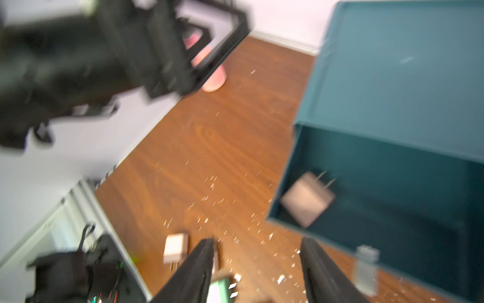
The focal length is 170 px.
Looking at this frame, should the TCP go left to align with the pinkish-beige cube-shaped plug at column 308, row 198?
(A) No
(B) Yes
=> (A) No
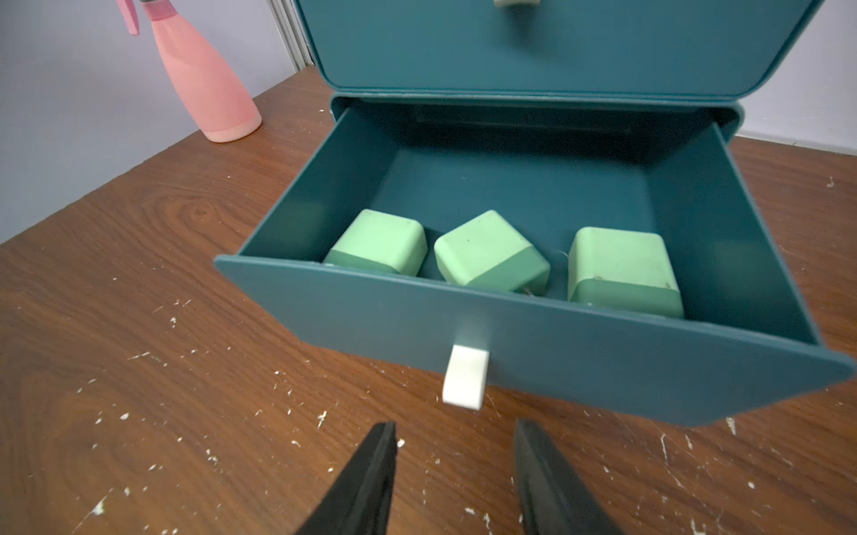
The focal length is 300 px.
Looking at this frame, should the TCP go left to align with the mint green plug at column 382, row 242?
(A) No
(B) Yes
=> (B) Yes
